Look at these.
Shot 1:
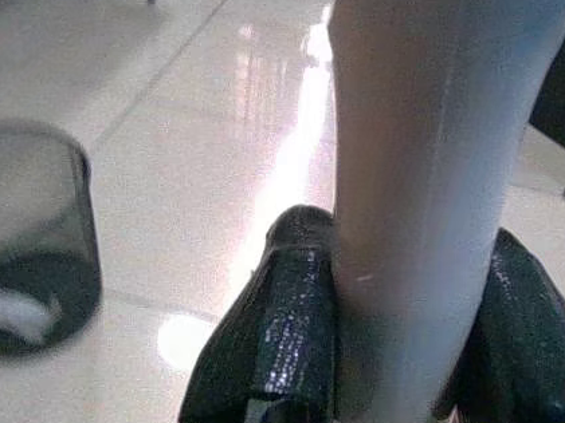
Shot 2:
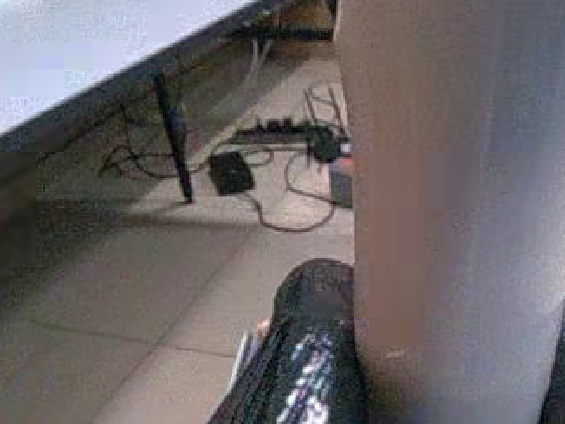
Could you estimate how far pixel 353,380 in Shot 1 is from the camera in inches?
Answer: 2.8 inches
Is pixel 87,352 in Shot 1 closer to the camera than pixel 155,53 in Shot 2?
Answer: No
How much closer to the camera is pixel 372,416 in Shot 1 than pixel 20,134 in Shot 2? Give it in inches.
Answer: 16.4 inches
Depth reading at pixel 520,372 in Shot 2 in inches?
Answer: 2.5 inches
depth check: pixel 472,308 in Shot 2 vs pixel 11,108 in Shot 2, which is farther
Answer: Pixel 11,108 in Shot 2
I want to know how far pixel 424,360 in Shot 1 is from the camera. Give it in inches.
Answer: 2.7 inches
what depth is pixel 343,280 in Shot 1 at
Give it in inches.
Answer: 2.6 inches
